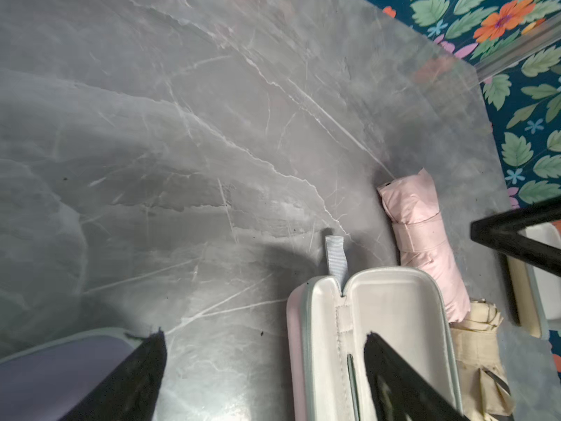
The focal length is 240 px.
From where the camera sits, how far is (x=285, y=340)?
193 millimetres

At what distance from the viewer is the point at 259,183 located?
0.210 m

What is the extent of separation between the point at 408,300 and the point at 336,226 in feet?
0.286

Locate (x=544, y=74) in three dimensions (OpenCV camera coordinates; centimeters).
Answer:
(56.7, -27.4, 54.0)

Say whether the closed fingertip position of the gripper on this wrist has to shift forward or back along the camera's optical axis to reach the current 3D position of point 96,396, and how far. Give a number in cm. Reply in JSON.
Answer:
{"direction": "back", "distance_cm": 3.4}

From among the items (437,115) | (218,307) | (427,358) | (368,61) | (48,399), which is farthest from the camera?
(437,115)

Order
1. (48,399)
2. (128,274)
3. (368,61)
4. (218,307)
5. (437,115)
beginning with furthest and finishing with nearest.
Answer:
(437,115) → (368,61) → (218,307) → (128,274) → (48,399)

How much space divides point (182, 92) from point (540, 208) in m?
0.281

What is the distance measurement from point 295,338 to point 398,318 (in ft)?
0.345

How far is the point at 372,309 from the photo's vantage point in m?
0.211

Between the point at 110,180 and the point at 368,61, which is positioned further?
the point at 368,61

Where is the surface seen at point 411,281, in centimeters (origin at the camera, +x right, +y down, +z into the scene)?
(11.3, 5.8, 21.0)

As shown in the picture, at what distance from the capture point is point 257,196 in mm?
206

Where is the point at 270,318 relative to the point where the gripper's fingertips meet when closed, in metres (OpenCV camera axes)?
(-0.004, 0.031, 0.095)

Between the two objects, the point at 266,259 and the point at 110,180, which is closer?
the point at 110,180

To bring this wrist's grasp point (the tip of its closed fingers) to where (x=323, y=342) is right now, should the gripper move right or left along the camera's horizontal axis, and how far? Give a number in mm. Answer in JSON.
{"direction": "right", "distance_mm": 33}

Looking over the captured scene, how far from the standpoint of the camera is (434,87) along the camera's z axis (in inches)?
17.55

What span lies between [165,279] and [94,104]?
0.122 metres

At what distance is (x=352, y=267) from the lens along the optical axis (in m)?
0.248

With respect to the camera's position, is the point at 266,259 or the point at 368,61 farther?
the point at 368,61

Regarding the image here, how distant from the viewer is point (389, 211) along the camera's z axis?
286mm

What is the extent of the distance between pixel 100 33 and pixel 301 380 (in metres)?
0.266

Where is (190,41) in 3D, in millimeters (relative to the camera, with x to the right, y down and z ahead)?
(-79, -138, 202)

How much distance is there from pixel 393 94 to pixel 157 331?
1.344ft

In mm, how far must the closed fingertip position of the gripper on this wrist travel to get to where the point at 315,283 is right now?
71

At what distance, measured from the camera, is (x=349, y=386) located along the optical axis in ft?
0.587

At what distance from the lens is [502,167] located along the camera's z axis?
602mm
